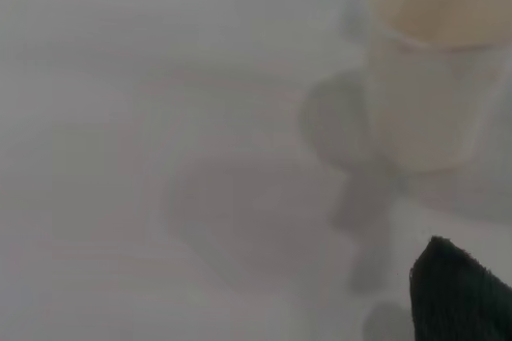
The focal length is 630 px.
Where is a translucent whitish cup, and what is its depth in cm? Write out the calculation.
Position in the image: (450, 11)
Opposite edges: (368, 26), (502, 86)
Span in the image = √((502 - 368)² + (86 - 26)²) = 147 px
Actual span ≈ 6.0 cm
Distance from the camera = focal length · actual span / span in the image = 630 · 6.0 / 147 = 25.7 cm
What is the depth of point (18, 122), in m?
0.302
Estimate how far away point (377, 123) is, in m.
0.285
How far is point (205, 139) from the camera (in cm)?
29.9
